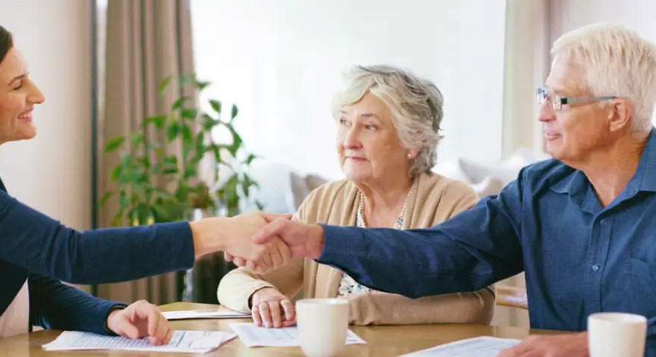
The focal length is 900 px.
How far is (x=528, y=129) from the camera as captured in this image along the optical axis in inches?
217

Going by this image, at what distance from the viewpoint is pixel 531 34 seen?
5.51 meters

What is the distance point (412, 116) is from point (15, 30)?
2.70 meters

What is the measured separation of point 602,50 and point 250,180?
295 centimetres

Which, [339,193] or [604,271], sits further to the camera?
[339,193]

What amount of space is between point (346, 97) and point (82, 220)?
299cm

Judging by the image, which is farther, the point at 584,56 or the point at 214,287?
the point at 214,287

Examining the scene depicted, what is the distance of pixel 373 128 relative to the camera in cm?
230

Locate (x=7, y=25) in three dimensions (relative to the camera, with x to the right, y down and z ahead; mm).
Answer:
(-1510, -722, 4207)

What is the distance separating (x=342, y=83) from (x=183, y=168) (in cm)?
253

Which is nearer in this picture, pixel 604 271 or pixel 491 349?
pixel 491 349

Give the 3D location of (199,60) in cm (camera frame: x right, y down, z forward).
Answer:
(-77, -71, 540)

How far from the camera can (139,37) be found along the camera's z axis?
16.0ft

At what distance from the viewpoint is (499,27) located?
218 inches

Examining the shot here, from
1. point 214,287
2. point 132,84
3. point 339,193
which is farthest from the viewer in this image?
point 132,84

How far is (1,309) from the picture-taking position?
1615mm

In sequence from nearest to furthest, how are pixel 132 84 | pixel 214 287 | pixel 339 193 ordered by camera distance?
pixel 339 193
pixel 214 287
pixel 132 84

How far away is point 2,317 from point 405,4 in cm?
418

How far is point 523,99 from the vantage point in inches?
216

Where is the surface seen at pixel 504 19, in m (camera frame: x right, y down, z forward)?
(1.08, -0.98, 5.54)

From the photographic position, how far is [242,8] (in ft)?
17.6

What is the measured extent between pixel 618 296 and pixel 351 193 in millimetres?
807

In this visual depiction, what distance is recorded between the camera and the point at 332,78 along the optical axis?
5361mm
